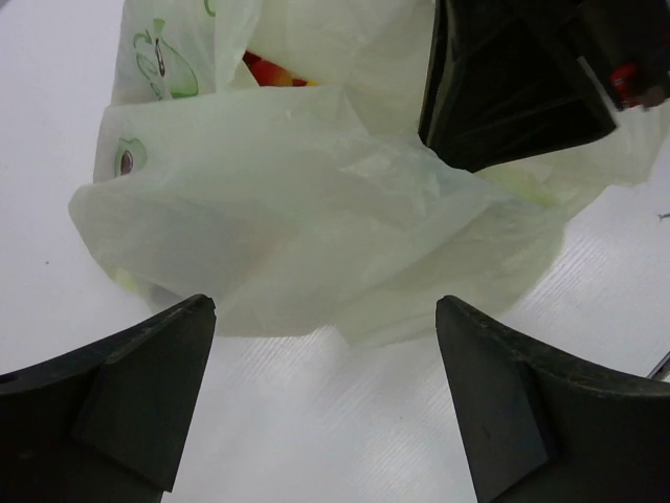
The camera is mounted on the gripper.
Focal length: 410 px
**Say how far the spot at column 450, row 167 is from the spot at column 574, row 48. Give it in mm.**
71

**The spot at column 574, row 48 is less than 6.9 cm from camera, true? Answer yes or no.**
No

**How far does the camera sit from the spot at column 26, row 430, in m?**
0.062

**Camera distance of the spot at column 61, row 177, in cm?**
39.5

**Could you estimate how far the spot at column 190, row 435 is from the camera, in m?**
0.356

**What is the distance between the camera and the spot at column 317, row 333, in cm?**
35.6

